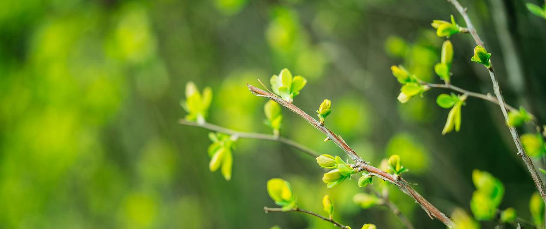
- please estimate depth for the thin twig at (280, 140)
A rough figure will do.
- The photo places the thin twig at (280, 140) at a depth of 163 mm.
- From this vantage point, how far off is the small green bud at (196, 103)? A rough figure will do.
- The small green bud at (196, 103) sits 176 mm from the camera.
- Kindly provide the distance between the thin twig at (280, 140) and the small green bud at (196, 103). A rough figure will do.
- Between the thin twig at (280, 140) and the small green bud at (196, 103), the distance is 39 mm.
